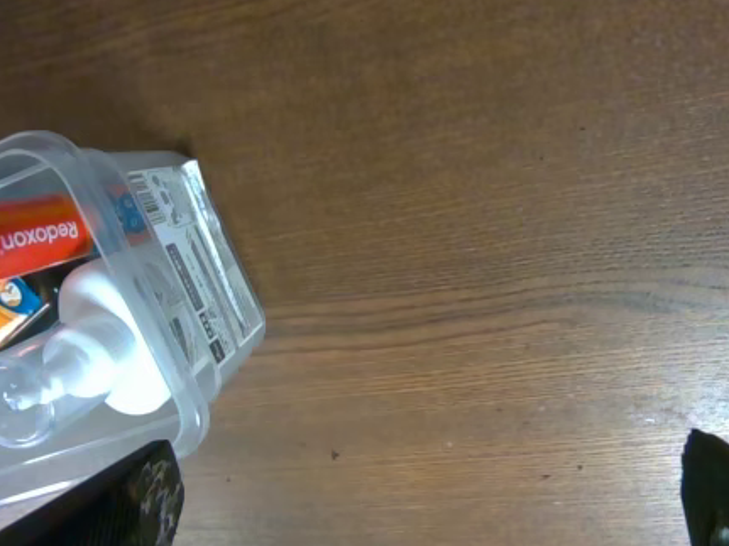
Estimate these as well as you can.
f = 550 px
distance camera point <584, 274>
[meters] 0.264 meters.
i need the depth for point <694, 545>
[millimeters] 80 millimeters.
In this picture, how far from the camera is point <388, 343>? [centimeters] 29.8 centimeters.
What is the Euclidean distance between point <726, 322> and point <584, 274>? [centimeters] 7.3 centimeters.
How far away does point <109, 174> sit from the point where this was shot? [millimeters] 218 millimeters.
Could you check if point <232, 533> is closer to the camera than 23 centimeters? Nope.
